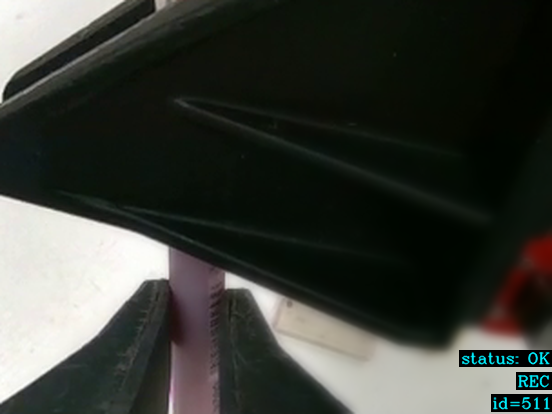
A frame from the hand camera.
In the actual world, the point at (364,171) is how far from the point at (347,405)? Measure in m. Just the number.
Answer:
0.296
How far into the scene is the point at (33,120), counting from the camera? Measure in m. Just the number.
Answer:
0.102
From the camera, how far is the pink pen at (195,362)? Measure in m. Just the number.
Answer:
0.145
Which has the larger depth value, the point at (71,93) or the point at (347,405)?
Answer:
point at (347,405)
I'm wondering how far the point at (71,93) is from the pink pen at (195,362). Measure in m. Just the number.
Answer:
0.068
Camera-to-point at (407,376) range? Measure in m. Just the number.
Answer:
0.388
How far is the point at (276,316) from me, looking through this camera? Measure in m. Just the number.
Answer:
0.379
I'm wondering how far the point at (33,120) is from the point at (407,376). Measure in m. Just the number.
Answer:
0.323
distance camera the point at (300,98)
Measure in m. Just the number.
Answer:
0.100
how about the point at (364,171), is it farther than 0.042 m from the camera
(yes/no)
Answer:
Yes.
